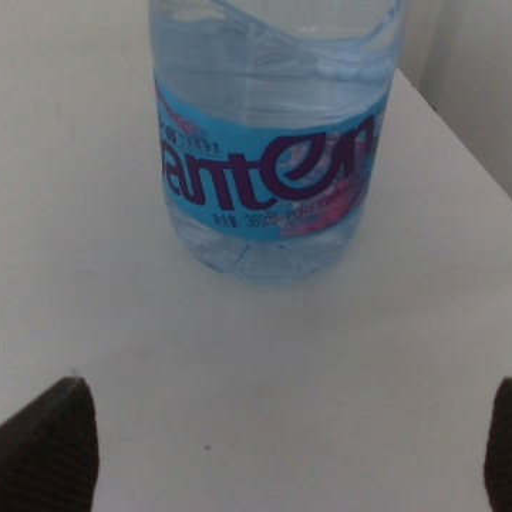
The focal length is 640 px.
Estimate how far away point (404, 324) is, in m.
0.199
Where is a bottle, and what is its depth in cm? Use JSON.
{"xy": [275, 68], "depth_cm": 14.9}
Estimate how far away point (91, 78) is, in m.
0.282
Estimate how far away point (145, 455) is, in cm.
16.3
